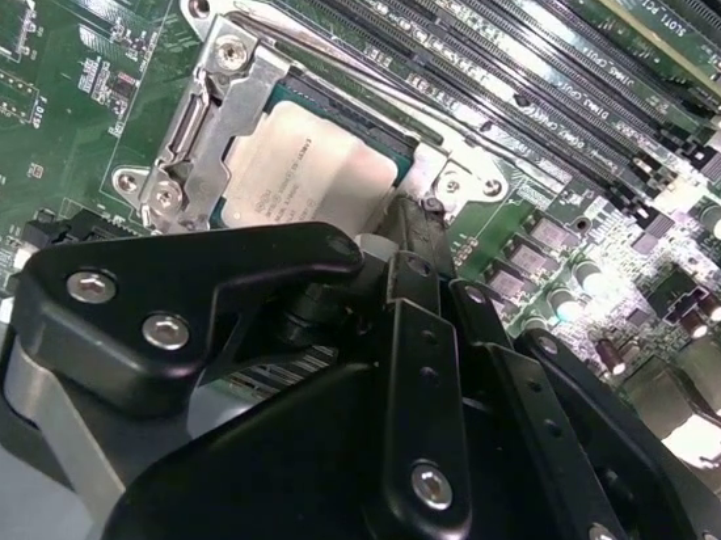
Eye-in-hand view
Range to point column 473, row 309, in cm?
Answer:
around 11.8 centimeters
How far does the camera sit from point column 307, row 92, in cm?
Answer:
around 14.1 centimeters
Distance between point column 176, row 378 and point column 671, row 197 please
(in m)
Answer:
around 0.135 meters
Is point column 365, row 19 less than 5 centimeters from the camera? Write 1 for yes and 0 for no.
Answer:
0
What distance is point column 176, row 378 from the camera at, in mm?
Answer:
around 68 millimeters
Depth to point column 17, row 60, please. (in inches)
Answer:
around 5.6 inches
